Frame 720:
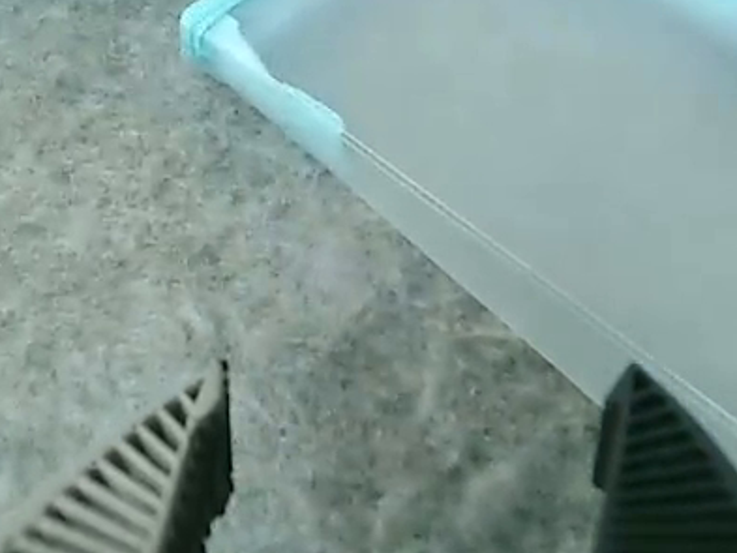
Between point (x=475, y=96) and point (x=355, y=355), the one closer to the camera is point (x=355, y=355).
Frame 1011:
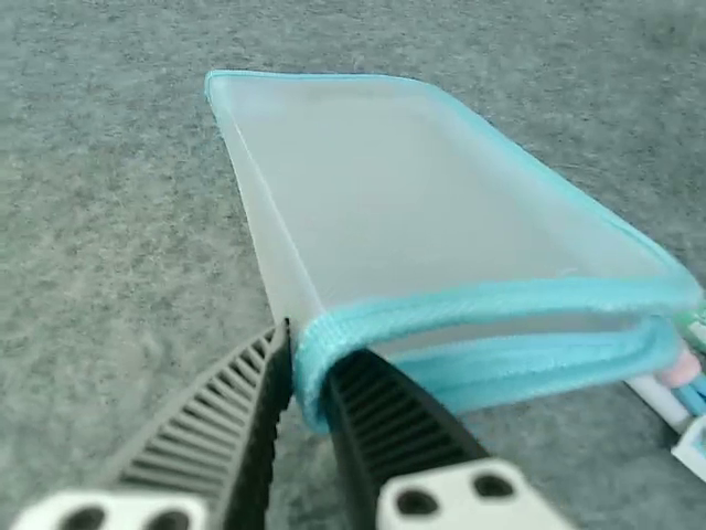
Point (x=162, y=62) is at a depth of 32.8 centimetres.
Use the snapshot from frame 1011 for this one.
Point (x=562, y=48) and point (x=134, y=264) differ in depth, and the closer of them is point (x=134, y=264).
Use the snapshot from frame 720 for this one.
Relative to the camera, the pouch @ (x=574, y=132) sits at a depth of 23.7 centimetres.
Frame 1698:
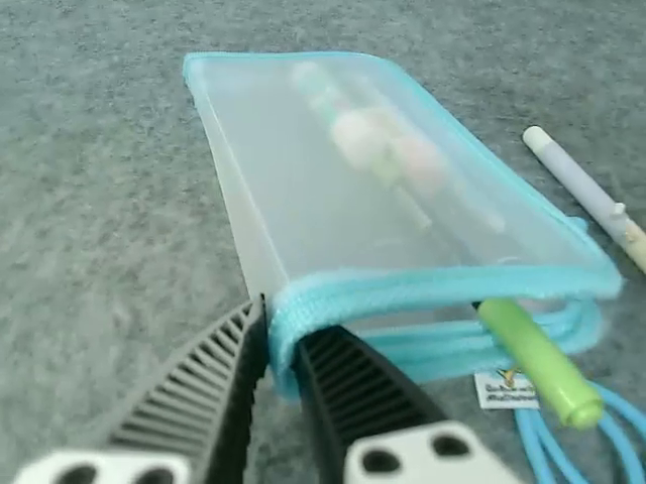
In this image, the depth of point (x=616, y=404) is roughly 18.1 centimetres.
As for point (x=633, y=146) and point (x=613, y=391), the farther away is point (x=633, y=146).
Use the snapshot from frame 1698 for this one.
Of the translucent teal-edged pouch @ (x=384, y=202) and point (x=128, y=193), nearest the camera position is the translucent teal-edged pouch @ (x=384, y=202).
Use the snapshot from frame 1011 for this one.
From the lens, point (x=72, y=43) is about 33.1 centimetres away.
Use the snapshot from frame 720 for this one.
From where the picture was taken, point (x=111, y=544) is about 8.9 centimetres away.
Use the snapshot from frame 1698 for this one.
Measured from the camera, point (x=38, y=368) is 18.7 centimetres away.
